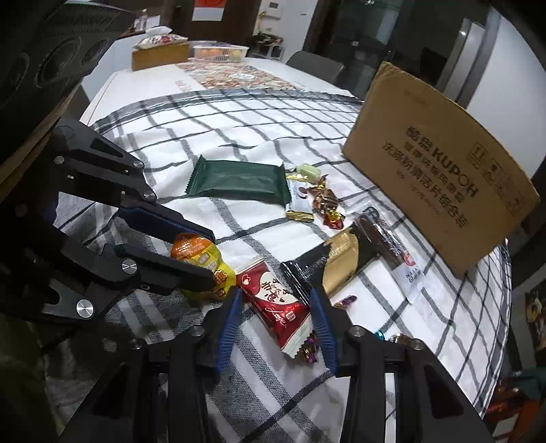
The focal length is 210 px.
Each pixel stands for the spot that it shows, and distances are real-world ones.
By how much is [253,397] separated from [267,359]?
0.026 meters

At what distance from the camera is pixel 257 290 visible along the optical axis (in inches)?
4.58

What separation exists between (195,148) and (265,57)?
2251mm

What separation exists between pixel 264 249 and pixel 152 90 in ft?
1.574

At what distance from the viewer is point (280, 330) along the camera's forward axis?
0.348 ft

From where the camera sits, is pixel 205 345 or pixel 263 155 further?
pixel 263 155

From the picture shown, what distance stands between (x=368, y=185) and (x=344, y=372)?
0.233 meters

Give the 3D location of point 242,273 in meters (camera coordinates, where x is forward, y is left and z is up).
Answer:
(0.125, 0.020, -0.024)

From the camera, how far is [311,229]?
177 millimetres

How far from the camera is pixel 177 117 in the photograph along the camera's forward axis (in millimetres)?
259

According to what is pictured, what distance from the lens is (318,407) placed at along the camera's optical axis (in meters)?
0.096

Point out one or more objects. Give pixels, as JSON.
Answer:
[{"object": "tissue box", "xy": [160, 54]}, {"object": "food tray", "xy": [220, 51]}]

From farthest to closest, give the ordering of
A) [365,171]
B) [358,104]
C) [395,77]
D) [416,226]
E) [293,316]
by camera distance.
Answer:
1. [358,104]
2. [365,171]
3. [416,226]
4. [395,77]
5. [293,316]

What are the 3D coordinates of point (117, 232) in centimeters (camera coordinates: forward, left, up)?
(13.1, 12.4, 0.1)

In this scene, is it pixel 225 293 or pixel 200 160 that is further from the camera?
pixel 200 160

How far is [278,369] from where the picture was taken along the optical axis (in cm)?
10.7

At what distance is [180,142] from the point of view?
216 millimetres

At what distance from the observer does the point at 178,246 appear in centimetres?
10.9
